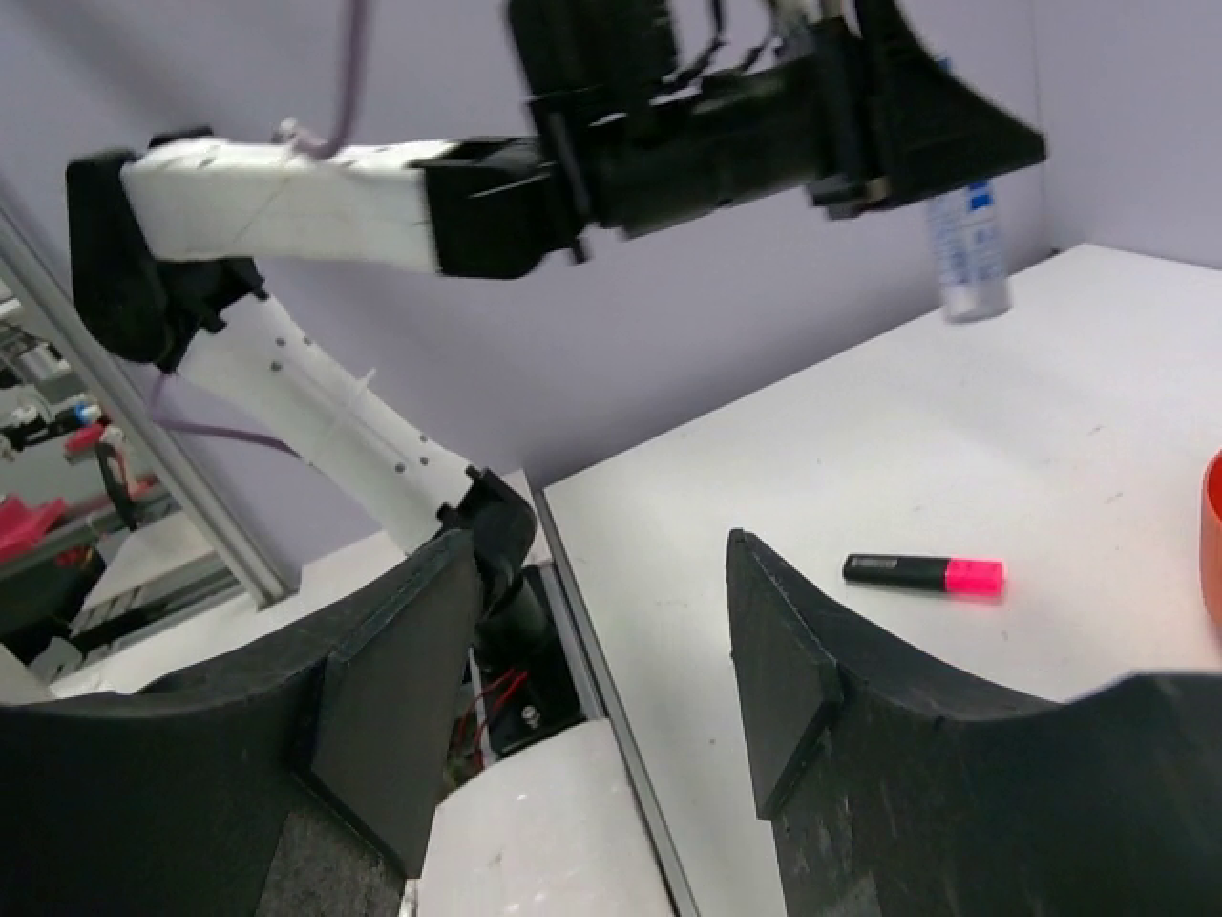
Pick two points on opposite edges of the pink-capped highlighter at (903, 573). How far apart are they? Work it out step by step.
True size ≈ 10.5 cm
Opposite edges: (844, 569), (1004, 580)
Size in the image = √((1004 - 844)² + (580 - 569)²) = 160 px
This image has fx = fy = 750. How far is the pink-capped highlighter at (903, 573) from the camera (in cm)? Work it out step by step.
Depth = focal length × true size / size in the image = 750 × 10.5 / 160 = 49.2 cm
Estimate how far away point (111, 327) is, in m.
0.44
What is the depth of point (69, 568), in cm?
119.9
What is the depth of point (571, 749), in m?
0.50
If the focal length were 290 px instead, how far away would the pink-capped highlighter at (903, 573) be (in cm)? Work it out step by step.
Depth = focal length × true size / size in the image = 290 × 10.5 / 160 = 19.0 cm
